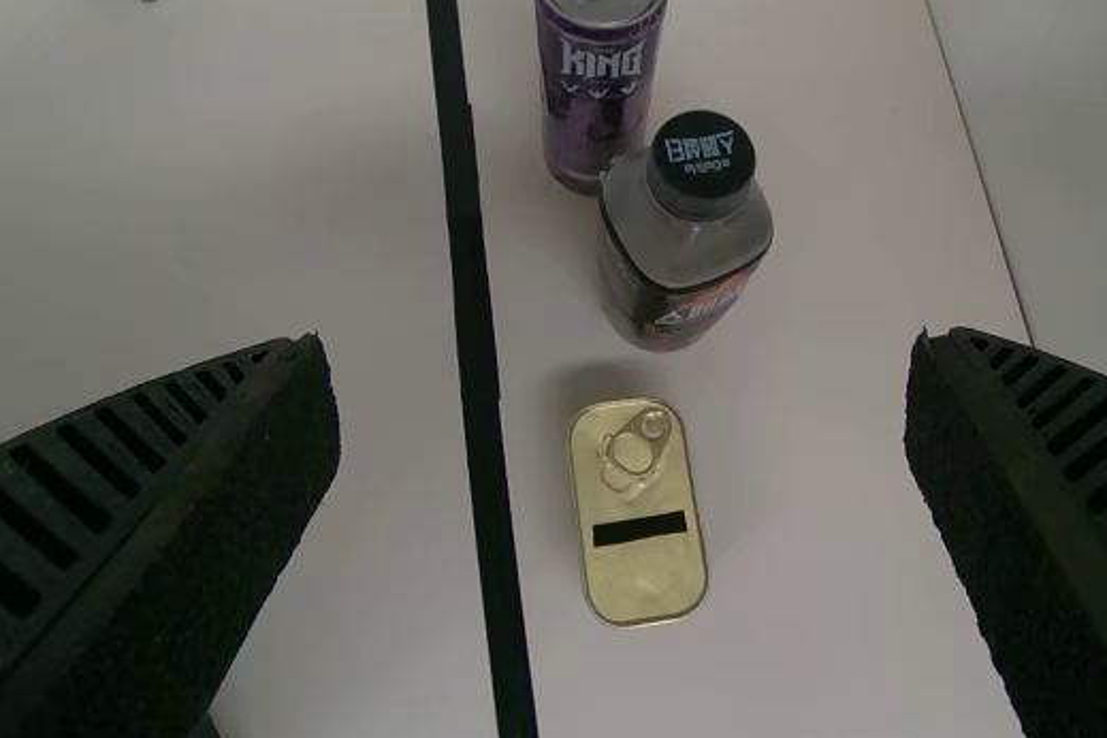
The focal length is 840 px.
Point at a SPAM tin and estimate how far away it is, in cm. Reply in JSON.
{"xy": [638, 510], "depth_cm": 38.3}
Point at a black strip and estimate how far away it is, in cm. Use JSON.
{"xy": [480, 367], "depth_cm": 44.2}
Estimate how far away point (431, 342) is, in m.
0.443
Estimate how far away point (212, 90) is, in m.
0.476
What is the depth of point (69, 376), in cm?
41.6
